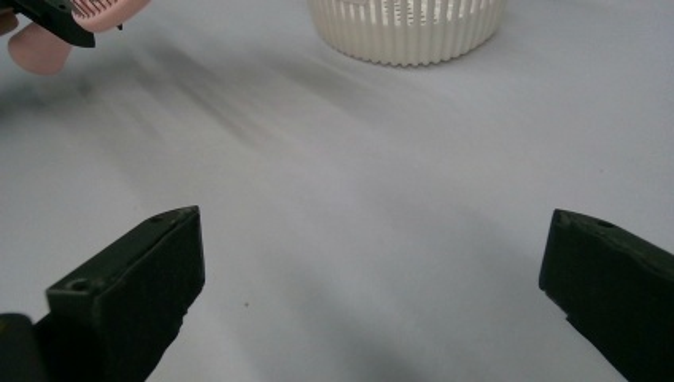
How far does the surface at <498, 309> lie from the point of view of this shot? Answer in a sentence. From where the picture was taken, the surface at <498, 309> is about 13.5 cm away.
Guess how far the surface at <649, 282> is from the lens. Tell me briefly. The depth of the surface at <649, 282> is 6.4 cm.
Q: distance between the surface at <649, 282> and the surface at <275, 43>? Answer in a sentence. From the surface at <649, 282> to the surface at <275, 43> it is 29.1 cm.
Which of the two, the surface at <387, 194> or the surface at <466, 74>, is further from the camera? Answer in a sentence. As for the surface at <387, 194> and the surface at <466, 74>, the farther away is the surface at <466, 74>.
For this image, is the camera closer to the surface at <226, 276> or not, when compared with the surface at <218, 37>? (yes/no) Yes.
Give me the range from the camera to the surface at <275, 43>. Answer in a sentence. From where the picture was taken, the surface at <275, 43> is about 29.3 cm away.
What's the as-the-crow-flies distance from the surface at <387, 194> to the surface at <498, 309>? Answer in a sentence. The estimated distance from the surface at <498, 309> to the surface at <387, 194> is 7.2 cm.
